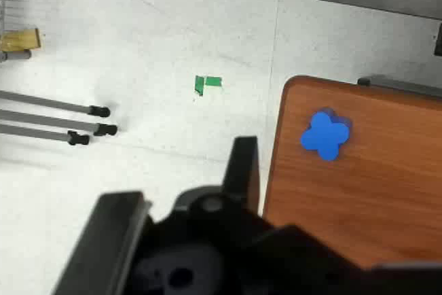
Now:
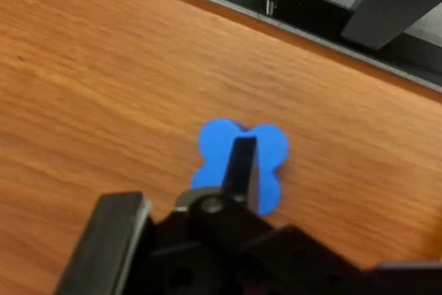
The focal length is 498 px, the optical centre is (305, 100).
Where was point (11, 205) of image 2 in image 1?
[360, 221]
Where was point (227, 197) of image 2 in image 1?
on the gripper
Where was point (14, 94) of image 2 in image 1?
[351, 169]
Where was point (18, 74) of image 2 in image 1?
[351, 159]
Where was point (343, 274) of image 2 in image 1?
on the gripper
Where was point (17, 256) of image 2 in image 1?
[369, 244]
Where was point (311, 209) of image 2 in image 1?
out of view
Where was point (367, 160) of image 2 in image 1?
out of view
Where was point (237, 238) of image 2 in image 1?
on the gripper
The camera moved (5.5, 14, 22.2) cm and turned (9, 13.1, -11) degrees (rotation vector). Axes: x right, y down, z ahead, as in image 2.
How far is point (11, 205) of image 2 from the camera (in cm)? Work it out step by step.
Same point in image 1: (360, 221)
Lens distortion: small
Without the rotation = (360, 221) rotated by (-9, -13.1, 11) degrees = (212, 306)
Shift in x = 212 − 11 = 201 px
Pixels from centre = 212 − 305 = -93 px
Depth = (focal length × move right − pixels from centre × move ahead) ÷ shift = (498 × 5.5 − (-93) × 22.2) ÷ 201 = (2739 − (-2064.6)) ÷ 201 = 4803.6 ÷ 201 = 23.9 cm
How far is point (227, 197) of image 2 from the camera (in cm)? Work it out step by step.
Same point in image 1: it moves with the camera, so can't triangulate
Depth by eye ≈ 11.8 cm
